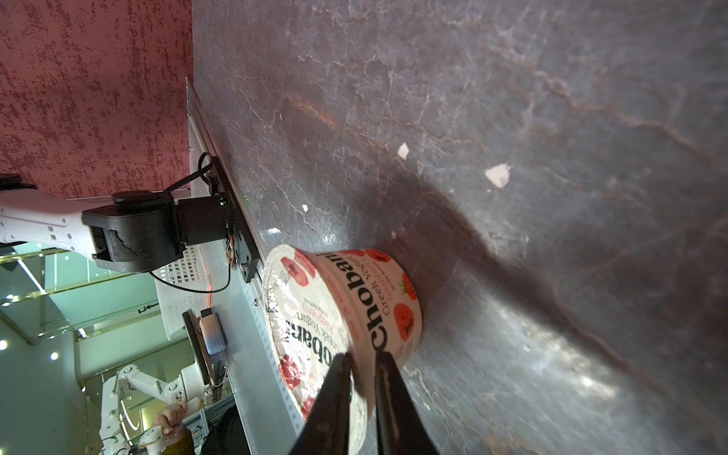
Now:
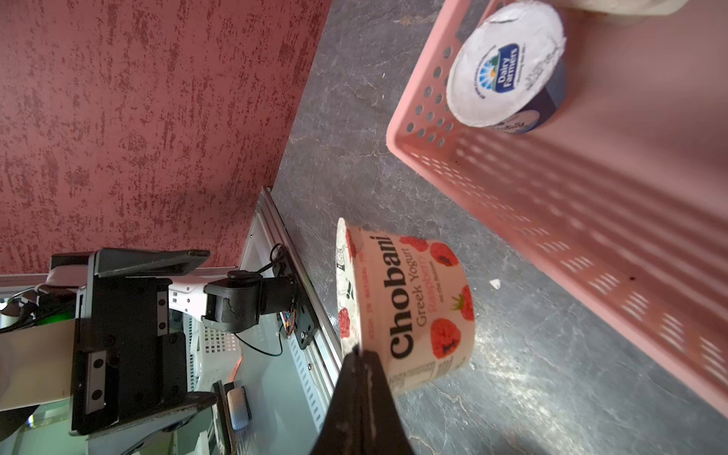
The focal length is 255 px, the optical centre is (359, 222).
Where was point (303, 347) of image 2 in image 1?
[247, 280]
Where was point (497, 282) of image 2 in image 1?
[503, 169]
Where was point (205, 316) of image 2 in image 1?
[96, 255]
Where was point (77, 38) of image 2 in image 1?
out of view
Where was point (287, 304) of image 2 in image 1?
[221, 230]
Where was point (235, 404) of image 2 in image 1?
[209, 331]
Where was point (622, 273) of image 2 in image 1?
out of view
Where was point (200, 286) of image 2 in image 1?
[77, 216]
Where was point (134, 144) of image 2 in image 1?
out of view
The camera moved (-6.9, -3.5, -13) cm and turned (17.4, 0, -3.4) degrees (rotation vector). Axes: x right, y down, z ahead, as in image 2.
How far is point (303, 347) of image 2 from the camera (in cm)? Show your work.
In image 1: (247, 280)
Lens distortion: small, but non-square pixels can throw off triangulation
Depth by eye ≈ 46.2 cm
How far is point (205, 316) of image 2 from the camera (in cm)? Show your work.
In image 1: (96, 255)
Lens distortion: small
With the camera's turn undone = (96, 255) rotated by (-17.4, 0, 3.4) degrees = (71, 322)
Disparity in x = 71 - 205 = -134 px
Pixels from centre = 71 - 359 = -288 px
Depth = (focal length · move right - pixels from centre · move ahead) / disparity = (255 · (-6.9) - (-288) · (-13)) / (-134) = (-1759.5 - 3744) / (-134) = -5503.5 / (-134) = 41.1 cm
